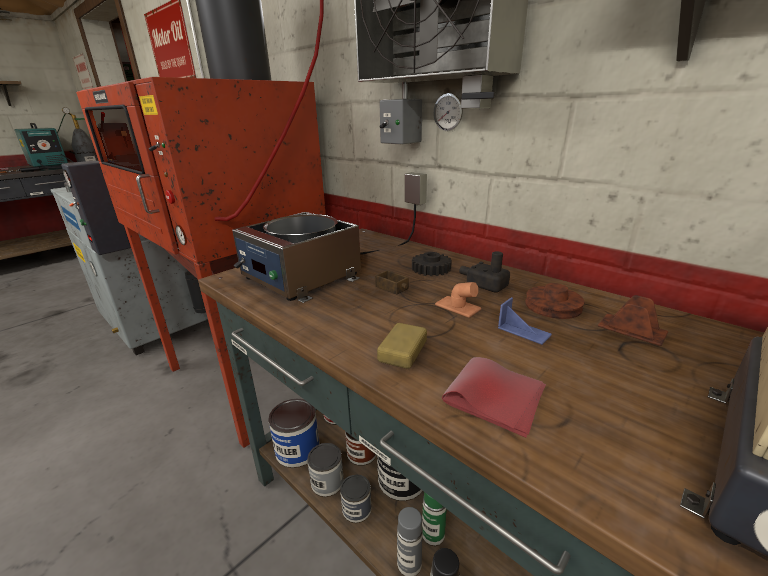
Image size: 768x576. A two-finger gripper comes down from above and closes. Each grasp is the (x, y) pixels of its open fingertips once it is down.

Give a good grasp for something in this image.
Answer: [[496, 313], [531, 323]]

